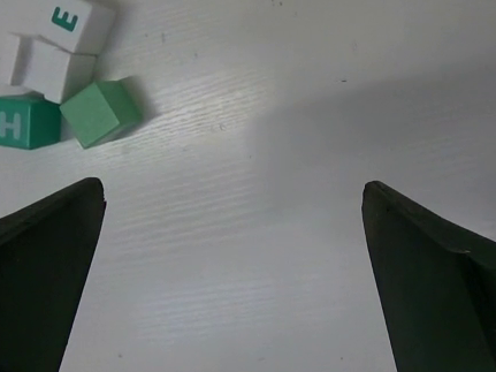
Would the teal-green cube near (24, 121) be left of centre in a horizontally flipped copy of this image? No
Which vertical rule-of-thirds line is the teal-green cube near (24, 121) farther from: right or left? Right
